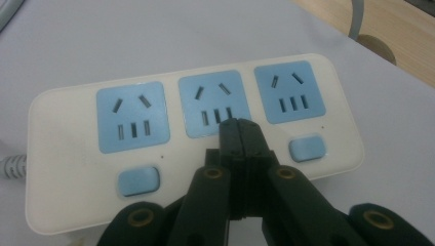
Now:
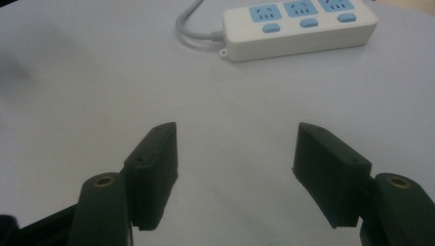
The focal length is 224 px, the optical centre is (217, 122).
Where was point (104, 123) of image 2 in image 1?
out of view
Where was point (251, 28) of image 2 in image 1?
[90, 179]
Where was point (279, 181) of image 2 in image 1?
out of view
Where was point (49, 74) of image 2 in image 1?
out of view
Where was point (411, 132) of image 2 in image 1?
out of view
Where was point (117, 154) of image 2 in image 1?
out of view
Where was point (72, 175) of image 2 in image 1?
out of view
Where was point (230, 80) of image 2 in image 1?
out of view
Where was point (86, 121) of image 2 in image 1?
out of view
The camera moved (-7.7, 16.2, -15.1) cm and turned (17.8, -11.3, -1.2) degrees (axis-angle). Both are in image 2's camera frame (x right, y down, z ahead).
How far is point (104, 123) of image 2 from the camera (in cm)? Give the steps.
Same point in image 1: out of view, so can't triangulate
Estimated depth ≈ 23.3 cm
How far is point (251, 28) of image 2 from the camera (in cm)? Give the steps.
Same point in image 1: (90, 179)
Lens distortion: small
Corrected for the turn = (90, 179) rotated by (-17.8, 11.3, 1.2) degrees = (129, 250)
Disparity in y = 250 − 28 = 222 px
Pixels from centre = 250 − 122 = 128 px
Depth = (focal length × move down − pixels from centre × move ahead) ÷ disparity = (224 × 16.2 − 128 × (-15.1)) ÷ 222 = (3628.8 − (-1932.8)) ÷ 222 = 5561.6 ÷ 222 = 25.1 cm
